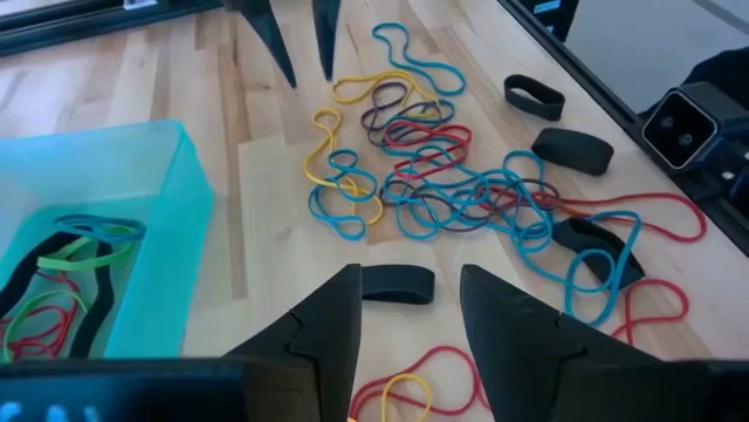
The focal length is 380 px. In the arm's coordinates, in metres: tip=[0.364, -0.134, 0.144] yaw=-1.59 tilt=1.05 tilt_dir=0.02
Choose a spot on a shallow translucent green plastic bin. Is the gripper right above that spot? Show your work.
Shallow translucent green plastic bin: pixel (118, 171)
Spot straight below the gripper: (413, 402)
Gap right in the picture ≈ -0.225 m
Gap up in the picture ≈ 0.165 m
Picture right, in the arm's axes = (cos(yaw), sin(yaw)) = (cos(-1.59), sin(-1.59)) = (-0.019, -1.000)
Picture up, in the arm's axes = (-sin(yaw), cos(yaw)) = (1.000, -0.019)
Move = gap right × picture right + gap up × picture up = -0.225 × (-0.019, -1.000) + 0.165 × (1.000, -0.019) = (0.169, 0.222) m
Target = tip + move = (0.364, -0.134) + (0.169, 0.222) = (0.533, 0.088) m
Length of the move = √(0.169² + 0.222²) = 0.279 m
Lined up (within 0.02 m)? 0.279 ≥ 0.02, so no
